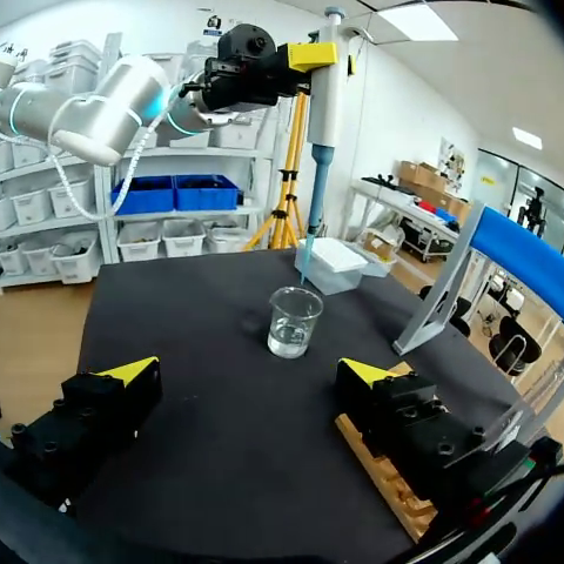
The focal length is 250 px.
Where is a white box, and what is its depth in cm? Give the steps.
Position in the image: (181, 229)
Edges: (162, 238), (203, 238)
Size in the image = 203 - 162 = 41 px
True size ~ 29.1 cm
Distance = focal length * true size / size in the image = 250 * 29.1 / 41 = 177.4 cm
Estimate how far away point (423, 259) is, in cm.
268.8
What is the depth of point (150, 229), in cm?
183.6
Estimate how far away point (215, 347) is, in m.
0.340
